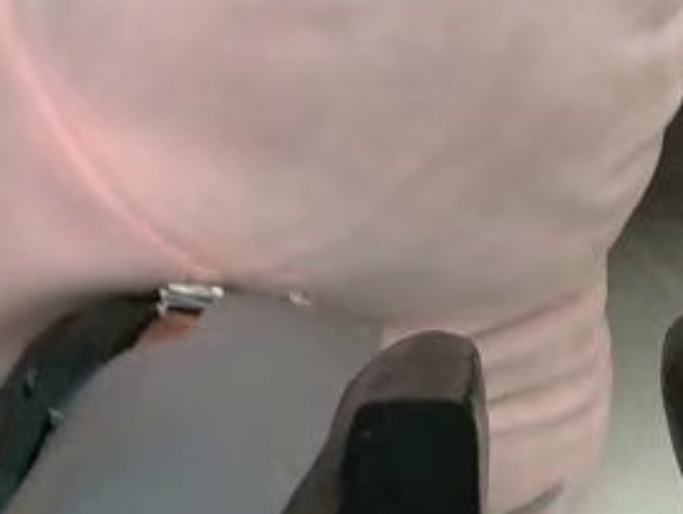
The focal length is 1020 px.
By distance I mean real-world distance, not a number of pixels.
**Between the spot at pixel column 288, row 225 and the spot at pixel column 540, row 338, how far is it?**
Around 7.7 cm

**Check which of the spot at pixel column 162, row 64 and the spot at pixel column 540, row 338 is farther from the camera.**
The spot at pixel column 540, row 338

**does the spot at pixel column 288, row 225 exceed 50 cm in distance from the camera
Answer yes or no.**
No

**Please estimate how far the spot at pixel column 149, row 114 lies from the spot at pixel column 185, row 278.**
Around 3.4 cm

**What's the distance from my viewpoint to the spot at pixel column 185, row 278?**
Around 21.2 cm

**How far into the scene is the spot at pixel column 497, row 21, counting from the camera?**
Around 18.9 cm

